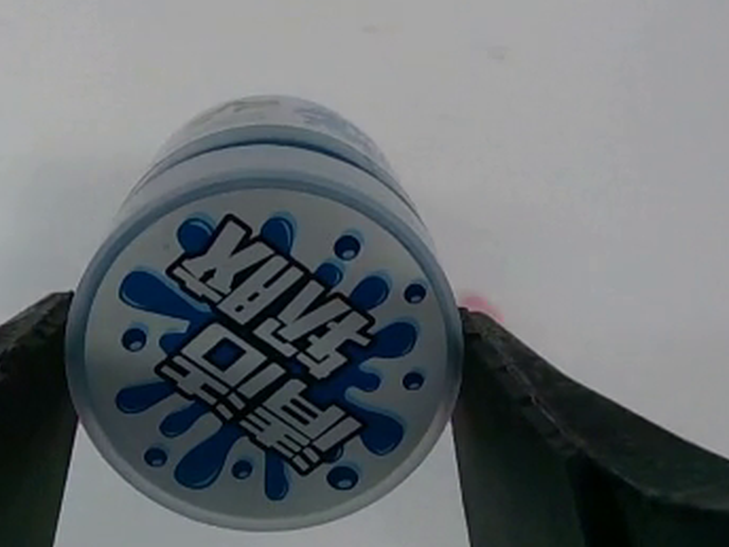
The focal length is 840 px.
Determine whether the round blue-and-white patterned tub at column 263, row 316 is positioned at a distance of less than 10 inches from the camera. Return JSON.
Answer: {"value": true}
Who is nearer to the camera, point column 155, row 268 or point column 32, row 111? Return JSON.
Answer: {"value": "point column 155, row 268"}
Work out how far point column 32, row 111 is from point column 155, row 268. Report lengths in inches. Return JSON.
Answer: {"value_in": 12.0}
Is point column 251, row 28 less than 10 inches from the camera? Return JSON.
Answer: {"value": false}
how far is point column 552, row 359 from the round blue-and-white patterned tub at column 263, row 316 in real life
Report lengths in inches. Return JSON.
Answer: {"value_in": 15.7}
